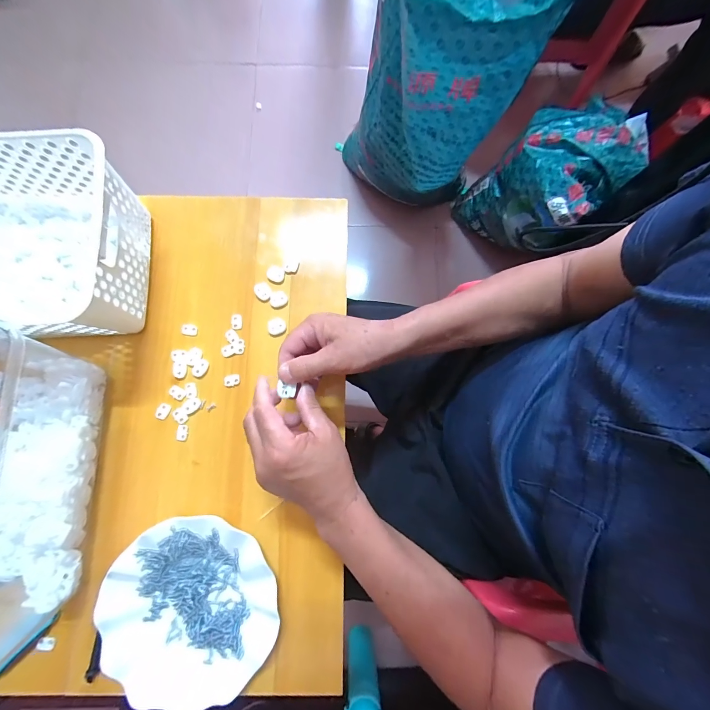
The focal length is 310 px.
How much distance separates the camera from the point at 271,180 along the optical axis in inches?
54.09

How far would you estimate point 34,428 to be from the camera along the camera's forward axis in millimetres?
368

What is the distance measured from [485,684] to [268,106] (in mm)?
1516

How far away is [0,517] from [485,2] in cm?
86.0

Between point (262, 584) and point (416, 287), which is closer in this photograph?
point (262, 584)

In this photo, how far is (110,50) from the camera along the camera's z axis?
3.541 feet

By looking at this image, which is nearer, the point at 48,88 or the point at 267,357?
the point at 267,357

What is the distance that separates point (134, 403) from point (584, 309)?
20.89 inches

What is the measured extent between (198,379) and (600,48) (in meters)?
1.158

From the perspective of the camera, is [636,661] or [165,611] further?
[165,611]

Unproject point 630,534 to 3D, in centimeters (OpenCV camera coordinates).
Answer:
(16.5, 10.7, 18.8)

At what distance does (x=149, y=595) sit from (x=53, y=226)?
0.449m

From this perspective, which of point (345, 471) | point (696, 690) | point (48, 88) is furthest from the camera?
point (48, 88)

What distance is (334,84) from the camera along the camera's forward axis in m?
1.089

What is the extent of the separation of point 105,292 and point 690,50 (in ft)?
4.065

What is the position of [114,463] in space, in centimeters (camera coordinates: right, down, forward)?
(-28.8, 12.9, 37.6)

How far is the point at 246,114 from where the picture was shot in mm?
1161

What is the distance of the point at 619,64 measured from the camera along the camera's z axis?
1125 millimetres

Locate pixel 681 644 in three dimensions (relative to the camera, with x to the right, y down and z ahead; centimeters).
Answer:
(16.1, 14.3, 15.5)

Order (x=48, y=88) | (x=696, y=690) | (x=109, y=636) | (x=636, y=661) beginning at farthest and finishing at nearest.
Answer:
(x=48, y=88) → (x=109, y=636) → (x=636, y=661) → (x=696, y=690)

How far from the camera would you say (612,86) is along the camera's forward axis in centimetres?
119.1

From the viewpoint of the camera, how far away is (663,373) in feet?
0.637

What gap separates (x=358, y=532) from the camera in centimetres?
28.3
